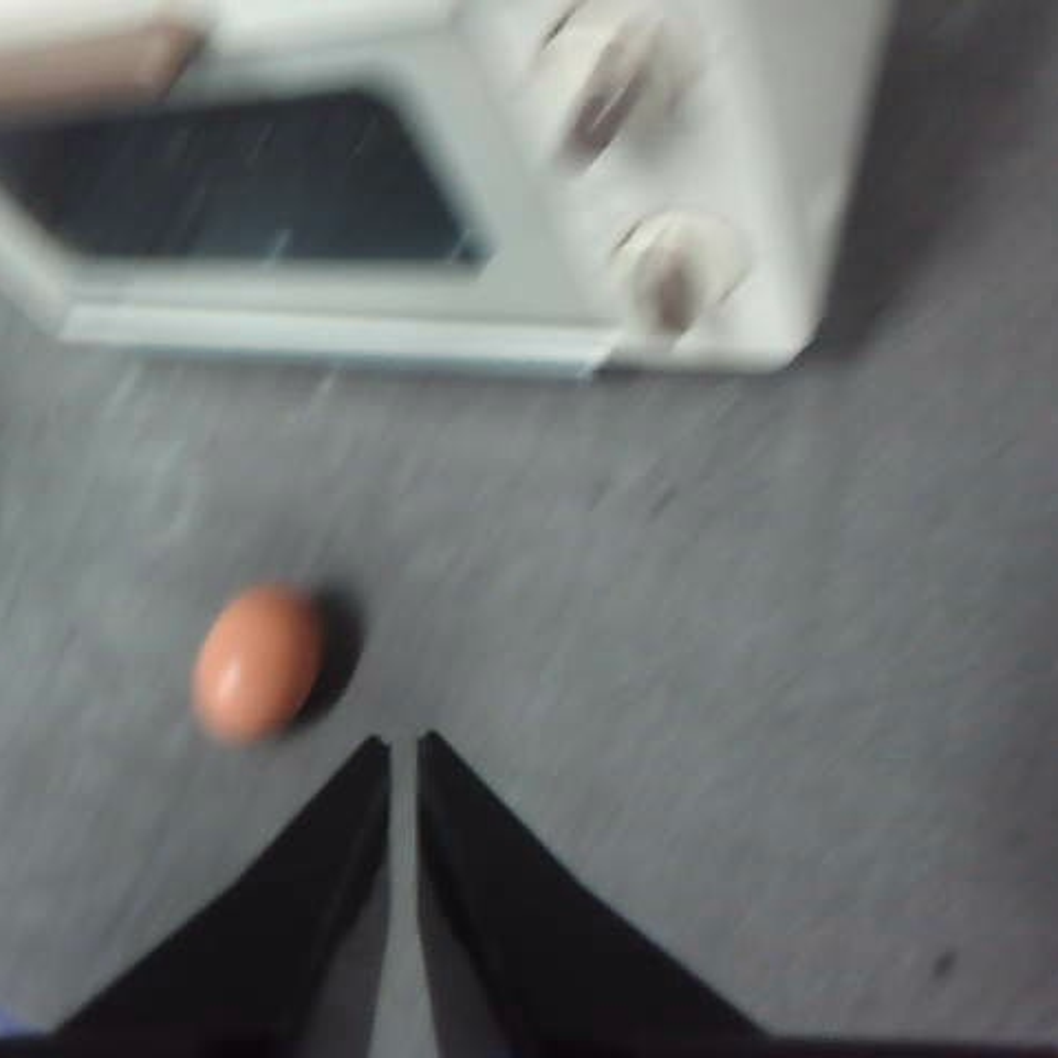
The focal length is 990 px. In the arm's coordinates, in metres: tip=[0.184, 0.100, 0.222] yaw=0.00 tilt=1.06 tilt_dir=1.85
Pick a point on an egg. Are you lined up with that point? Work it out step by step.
Egg: at (261, 651)
Spot straight below the gripper: (722, 1029)
Gap right in the image ≈ -0.129 m
Gap up in the image ≈ 0.122 m
Image right, in the arm's axes = (cos(yaw), sin(yaw)) = (cos(0.00), sin(0.00)) = (1.000, 0.000)
Image up, in the arm's axes = (-sin(yaw), cos(yaw)) = (0.000, 1.000)
Move = gap right * image right + gap up * image up = -0.129 * (1.000, 0.000) + 0.122 * (0.000, 1.000) = (-0.129, 0.122) m
Goal = tip + move = (0.184, 0.100) + (-0.129, 0.122) = (0.055, 0.222) m
Length of the move = sqrt((-0.129)^2 + 0.122^2) = 0.178 m
Lined up (within 0.02 m)? 0.178 >= 0.02, so no
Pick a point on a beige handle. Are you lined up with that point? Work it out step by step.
Beige handle: at (139, 65)
Spot straight below the gripper: (722, 1029)
Gap right in the image ≈ -0.081 m
Gap up in the image ≈ 0.217 m
Image right, in the arm's axes = (cos(yaw), sin(yaw)) = (cos(0.00), sin(0.00)) = (1.000, 0.000)
Image up, in the arm's axes = (-sin(yaw), cos(yaw)) = (0.000, 1.000)
Move = gap right * image right + gap up * image up = -0.081 * (1.000, 0.000) + 0.217 * (0.000, 1.000) = (-0.081, 0.217) m
Goal = tip + move = (0.184, 0.100) + (-0.081, 0.217) = (0.103, 0.317) m
Length of the move = sqrt((-0.081)^2 + 0.217^2) = 0.232 m
Lined up (within 0.02 m)? 0.232 >= 0.02, so no
